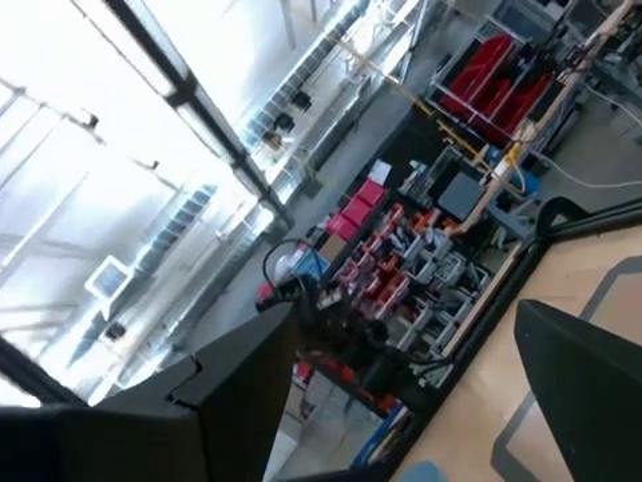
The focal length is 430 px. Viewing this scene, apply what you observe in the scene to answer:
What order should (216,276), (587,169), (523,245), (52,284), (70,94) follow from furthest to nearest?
1. (216,276)
2. (52,284)
3. (587,169)
4. (70,94)
5. (523,245)

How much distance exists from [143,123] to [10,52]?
3.791 feet

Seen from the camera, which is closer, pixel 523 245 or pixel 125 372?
pixel 523 245

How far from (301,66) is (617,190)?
3.092m

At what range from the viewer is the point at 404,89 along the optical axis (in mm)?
5085

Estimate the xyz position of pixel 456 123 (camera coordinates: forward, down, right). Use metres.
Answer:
(5.022, -1.399, 1.627)

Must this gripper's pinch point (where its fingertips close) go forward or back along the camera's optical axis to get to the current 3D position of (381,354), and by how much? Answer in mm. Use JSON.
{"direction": "forward", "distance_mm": 626}

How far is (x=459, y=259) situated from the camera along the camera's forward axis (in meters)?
2.377

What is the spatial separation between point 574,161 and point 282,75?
309.5cm

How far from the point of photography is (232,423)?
0.226 ft

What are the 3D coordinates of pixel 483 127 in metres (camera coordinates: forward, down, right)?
(5.111, -1.386, 1.993)

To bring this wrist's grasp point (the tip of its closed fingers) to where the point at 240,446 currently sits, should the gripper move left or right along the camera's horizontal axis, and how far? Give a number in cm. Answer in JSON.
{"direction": "left", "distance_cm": 3.5}

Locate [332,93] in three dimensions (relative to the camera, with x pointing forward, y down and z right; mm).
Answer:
(4951, -1691, 141)

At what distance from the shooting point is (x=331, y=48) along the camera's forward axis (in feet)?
15.175

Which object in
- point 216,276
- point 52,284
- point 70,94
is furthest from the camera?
point 216,276

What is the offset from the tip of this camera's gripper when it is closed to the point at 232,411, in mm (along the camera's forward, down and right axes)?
(-39, 7, -35)

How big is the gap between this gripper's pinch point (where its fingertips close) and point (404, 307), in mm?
2386

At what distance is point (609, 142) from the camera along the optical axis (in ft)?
11.644

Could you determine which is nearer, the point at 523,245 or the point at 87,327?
the point at 523,245

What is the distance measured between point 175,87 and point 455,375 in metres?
2.475

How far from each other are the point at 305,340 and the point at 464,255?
1944 mm

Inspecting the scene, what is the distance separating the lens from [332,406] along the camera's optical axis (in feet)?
9.487

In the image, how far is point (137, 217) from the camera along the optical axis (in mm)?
4346

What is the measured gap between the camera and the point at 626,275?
468 mm

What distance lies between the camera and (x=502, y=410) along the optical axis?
53.0 cm

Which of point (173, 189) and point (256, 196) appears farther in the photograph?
point (256, 196)

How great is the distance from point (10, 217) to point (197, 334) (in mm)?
2351
